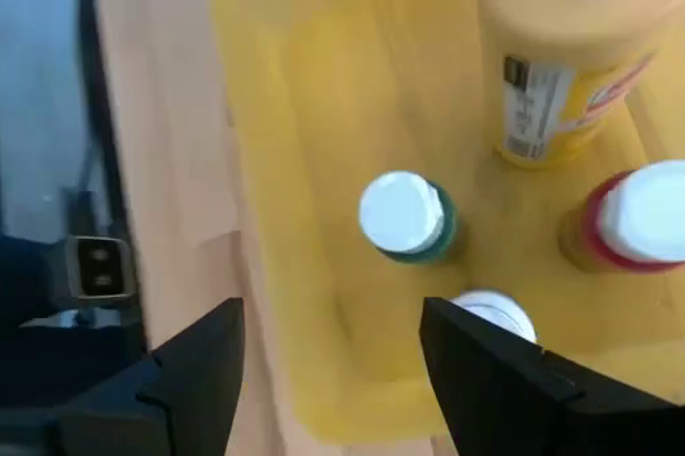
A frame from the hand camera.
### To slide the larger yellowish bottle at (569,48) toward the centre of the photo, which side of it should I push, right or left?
right

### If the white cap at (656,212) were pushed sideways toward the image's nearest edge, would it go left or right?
right

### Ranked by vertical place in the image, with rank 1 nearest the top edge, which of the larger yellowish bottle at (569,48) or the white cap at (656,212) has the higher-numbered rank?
the white cap

